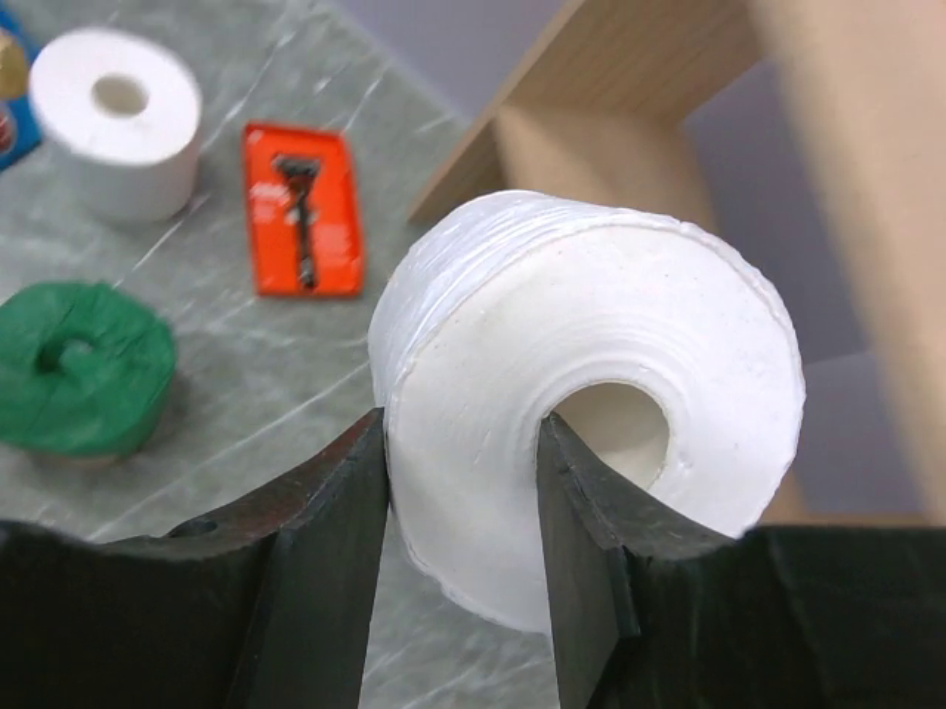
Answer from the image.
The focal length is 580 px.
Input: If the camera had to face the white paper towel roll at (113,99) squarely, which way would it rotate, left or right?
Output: Left.
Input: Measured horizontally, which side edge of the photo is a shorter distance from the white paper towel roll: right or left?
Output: Left.
